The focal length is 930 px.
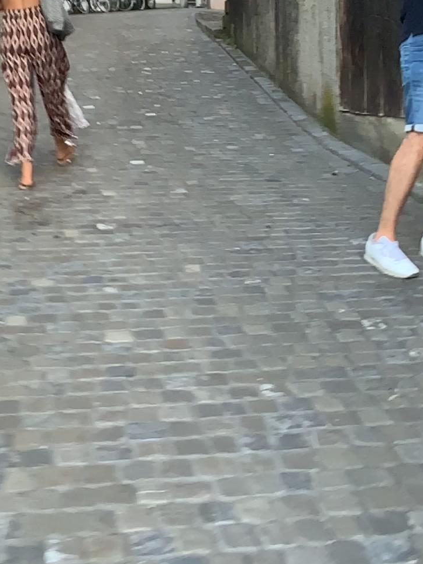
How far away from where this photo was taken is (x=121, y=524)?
7.38ft

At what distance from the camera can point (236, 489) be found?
7.88ft

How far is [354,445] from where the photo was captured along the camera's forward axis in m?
2.62

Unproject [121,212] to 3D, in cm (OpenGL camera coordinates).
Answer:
(-45, 35, -469)

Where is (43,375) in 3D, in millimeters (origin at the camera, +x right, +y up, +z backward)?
(-539, -297, -3004)

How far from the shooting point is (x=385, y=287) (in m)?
3.85

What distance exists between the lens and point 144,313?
3.52 metres

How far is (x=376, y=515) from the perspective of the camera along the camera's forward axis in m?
2.31

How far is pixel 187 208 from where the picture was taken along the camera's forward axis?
4.79m

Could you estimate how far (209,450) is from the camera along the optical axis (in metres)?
2.59

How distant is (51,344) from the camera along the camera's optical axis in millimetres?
3248
